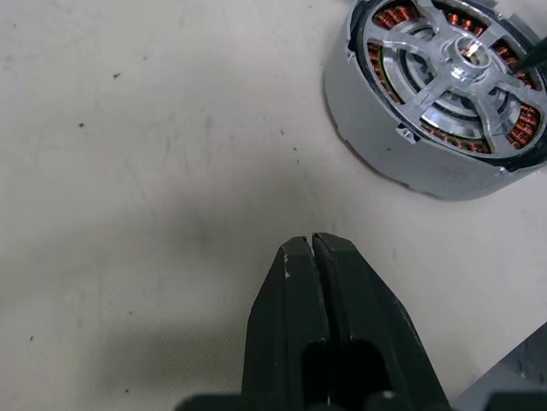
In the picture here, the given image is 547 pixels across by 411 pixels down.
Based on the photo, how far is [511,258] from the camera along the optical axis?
0.133 metres

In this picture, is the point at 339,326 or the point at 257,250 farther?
the point at 257,250

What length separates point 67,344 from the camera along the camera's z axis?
88mm

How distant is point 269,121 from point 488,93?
8.7 cm

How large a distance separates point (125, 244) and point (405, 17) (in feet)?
0.460

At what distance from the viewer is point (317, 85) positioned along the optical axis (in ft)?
0.475

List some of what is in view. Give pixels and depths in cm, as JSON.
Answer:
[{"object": "round silvery motor housing", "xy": [390, 158], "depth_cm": 12.8}]

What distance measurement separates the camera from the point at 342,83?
13.0cm

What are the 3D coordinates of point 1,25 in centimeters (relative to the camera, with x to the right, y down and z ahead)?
(-9.4, -6.2, 11.7)

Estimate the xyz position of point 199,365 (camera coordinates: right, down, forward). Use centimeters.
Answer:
(-2.0, 4.4, 9.3)

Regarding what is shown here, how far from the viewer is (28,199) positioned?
114 mm

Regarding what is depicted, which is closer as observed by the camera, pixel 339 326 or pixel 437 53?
pixel 339 326

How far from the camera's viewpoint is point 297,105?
0.450 feet

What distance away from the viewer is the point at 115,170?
12.7cm

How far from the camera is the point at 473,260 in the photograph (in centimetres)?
12.9

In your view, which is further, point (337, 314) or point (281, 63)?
point (281, 63)

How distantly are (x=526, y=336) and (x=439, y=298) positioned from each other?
3.2cm

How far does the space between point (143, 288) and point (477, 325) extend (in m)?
0.114
